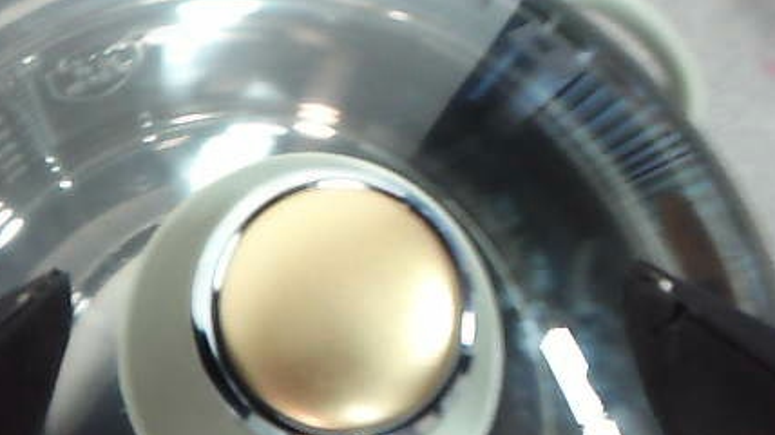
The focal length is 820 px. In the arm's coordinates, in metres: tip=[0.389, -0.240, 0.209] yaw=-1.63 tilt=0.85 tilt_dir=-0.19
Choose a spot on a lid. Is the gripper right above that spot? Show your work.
Lid: at (84, 84)
Where the gripper would land: (348, 292)
Gap right in the image ≈ -0.062 m
Gap up in the image ≈ 0.076 m
Image right, in the arm's axes = (cos(yaw), sin(yaw)) = (cos(-1.63), sin(-1.63)) = (-0.059, -0.998)
Image up, in the arm's axes = (-sin(yaw), cos(yaw)) = (0.998, -0.059)
Move = gap right * image right + gap up * image up = -0.062 * (-0.059, -0.998) + 0.076 * (0.998, -0.059) = (0.080, 0.057) m
Target = tip + move = (0.389, -0.240) + (0.080, 0.057) = (0.469, -0.183) m
Length of the move = sqrt(0.080^2 + 0.057^2) = 0.098 m
Lined up (within 0.02 m)? 0.098 >= 0.02, so no
